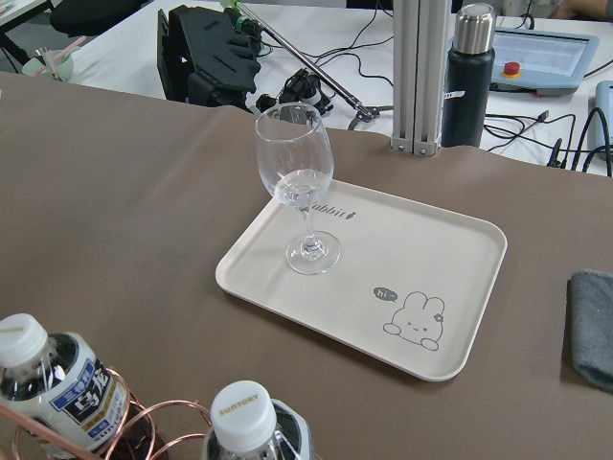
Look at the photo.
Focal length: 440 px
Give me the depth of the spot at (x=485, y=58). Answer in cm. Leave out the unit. 67.8
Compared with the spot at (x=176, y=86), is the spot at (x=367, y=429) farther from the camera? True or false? False.
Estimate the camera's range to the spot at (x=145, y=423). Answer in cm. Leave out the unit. 38.5
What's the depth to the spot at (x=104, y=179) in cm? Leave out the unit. 73.6
